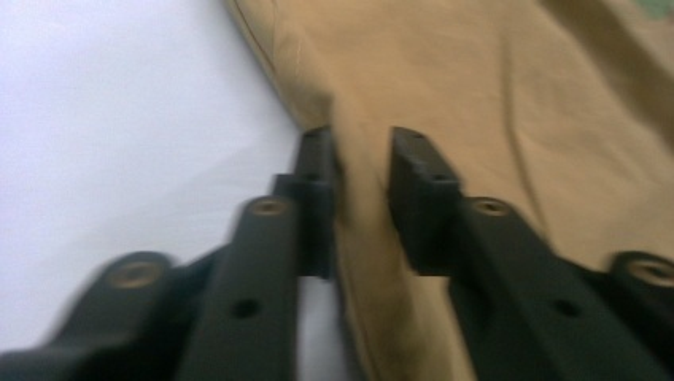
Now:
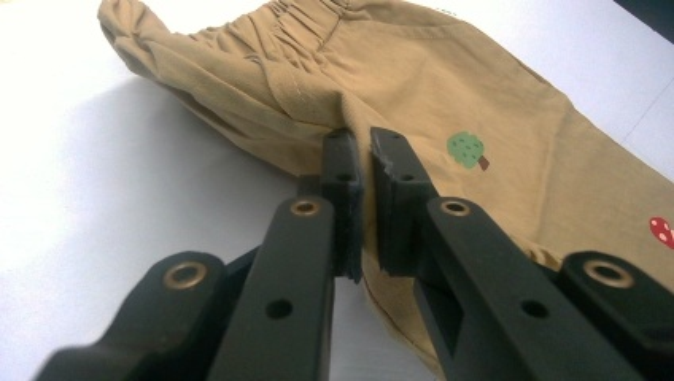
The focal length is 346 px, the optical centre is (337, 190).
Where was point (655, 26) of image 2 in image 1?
out of view
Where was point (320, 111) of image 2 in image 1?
moved
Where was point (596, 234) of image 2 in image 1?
out of view
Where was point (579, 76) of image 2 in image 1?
out of view
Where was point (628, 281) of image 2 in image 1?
on the gripper
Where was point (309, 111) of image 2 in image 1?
moved
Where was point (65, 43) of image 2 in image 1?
out of view
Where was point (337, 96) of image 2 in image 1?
moved
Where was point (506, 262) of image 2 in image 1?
on the gripper
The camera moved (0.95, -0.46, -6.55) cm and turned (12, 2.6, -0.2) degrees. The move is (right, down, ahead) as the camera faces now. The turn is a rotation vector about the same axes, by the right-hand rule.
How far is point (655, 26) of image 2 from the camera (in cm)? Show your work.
Same point in image 1: out of view, so can't triangulate
Estimated depth ≈ 42.1 cm
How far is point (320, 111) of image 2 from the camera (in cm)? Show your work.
Same point in image 1: it moved, so can't triangulate
Estimated depth ≈ 13.5 cm
